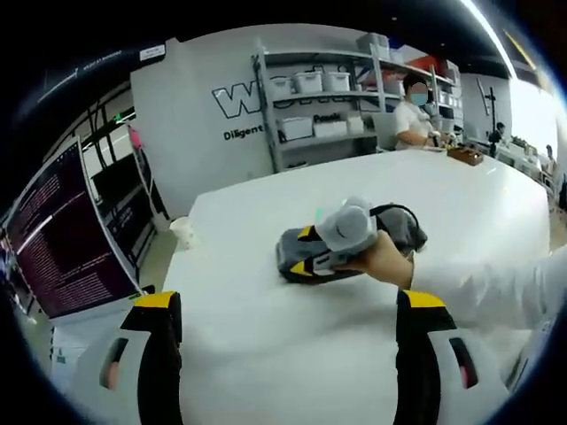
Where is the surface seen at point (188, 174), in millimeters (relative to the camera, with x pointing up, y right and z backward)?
(510, -1350, -2294)

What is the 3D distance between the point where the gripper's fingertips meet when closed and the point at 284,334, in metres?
0.21

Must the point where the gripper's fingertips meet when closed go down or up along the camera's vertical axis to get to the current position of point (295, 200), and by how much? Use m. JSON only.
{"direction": "up", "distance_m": 0.093}

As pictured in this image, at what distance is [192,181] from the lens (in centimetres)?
235.3

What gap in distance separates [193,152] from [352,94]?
216.2 centimetres

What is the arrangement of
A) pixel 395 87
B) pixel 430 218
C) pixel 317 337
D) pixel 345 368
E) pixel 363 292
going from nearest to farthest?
pixel 345 368 < pixel 317 337 < pixel 363 292 < pixel 430 218 < pixel 395 87

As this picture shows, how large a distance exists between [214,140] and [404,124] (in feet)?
7.28

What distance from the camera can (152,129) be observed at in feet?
6.02

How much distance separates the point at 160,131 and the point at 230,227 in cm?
226.1

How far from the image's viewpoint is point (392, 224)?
405 mm

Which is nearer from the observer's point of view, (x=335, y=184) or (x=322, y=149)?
(x=335, y=184)

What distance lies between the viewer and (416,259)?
0.702ft

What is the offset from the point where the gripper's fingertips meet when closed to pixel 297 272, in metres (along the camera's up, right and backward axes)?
(-0.058, 0.021, -0.201)

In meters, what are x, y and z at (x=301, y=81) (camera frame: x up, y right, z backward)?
(1.413, 0.162, -1.683)

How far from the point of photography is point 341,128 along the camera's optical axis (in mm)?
2302

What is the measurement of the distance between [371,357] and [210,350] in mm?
268

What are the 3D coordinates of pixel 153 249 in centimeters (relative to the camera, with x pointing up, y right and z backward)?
(-46.4, -166.0, -188.6)

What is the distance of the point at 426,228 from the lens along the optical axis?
1.362 ft

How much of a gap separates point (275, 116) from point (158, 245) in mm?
2320

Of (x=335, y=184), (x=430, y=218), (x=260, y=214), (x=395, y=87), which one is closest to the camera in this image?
(x=430, y=218)

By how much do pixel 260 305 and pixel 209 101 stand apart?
8.311 feet

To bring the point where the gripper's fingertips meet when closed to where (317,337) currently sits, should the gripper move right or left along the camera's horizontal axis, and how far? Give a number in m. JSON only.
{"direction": "right", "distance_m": 0.053}

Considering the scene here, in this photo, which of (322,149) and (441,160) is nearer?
(441,160)

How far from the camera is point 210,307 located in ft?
1.09

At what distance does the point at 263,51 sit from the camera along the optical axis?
4.659ft

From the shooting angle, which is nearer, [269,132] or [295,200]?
[295,200]

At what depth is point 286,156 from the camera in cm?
259.9
